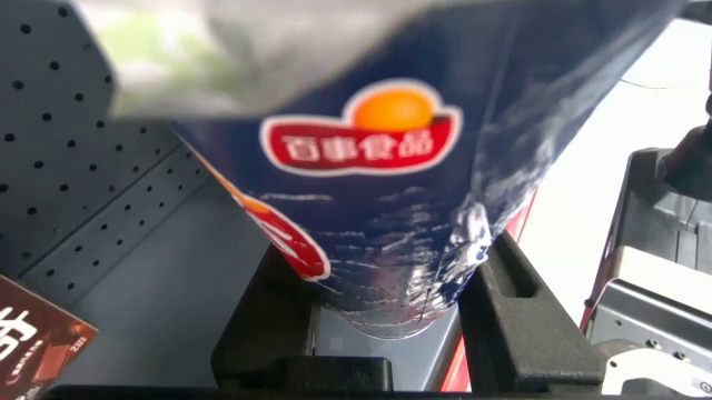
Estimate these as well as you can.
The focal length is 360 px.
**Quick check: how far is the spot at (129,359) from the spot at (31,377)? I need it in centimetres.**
approx 6 centimetres

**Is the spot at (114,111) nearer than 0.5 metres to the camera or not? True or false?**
True.

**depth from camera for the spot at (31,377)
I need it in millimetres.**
259 millimetres from the camera.

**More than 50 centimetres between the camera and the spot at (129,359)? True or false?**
False.

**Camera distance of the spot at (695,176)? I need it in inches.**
Roughly 17 inches from the viewpoint.

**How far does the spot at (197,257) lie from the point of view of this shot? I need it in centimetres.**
Around 34 centimetres.

